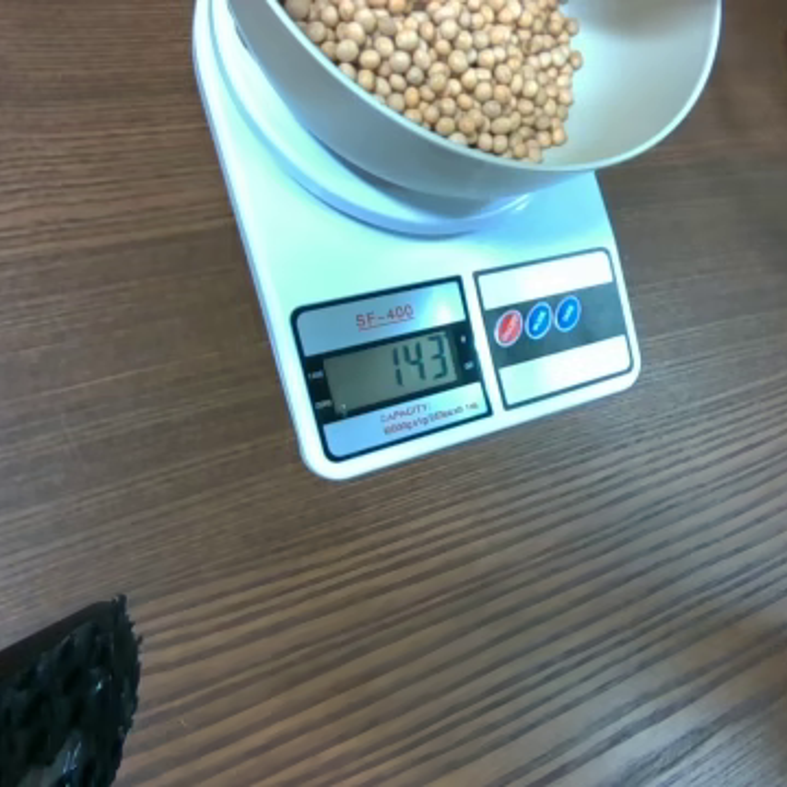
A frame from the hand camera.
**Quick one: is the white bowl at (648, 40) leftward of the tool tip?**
no

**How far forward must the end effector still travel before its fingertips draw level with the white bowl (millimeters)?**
Approximately 219 millimetres.

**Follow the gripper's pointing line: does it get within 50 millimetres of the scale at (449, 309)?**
yes

